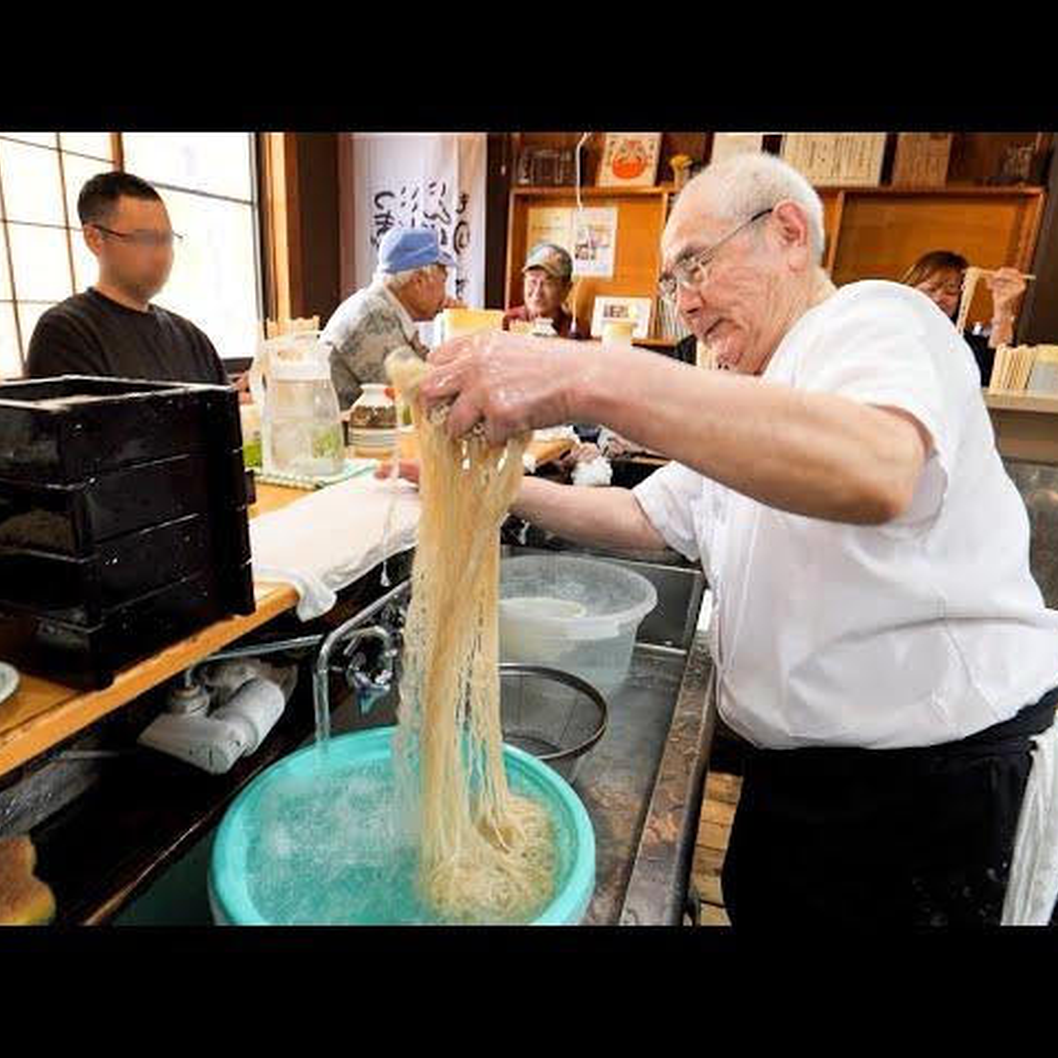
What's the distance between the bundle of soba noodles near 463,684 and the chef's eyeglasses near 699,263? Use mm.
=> 538 mm.
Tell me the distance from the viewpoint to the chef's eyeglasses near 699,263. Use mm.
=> 1001 mm.
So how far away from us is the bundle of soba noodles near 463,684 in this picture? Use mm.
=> 918 mm.
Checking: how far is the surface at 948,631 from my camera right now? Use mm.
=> 951 mm.
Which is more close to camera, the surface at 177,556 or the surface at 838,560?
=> The surface at 177,556.
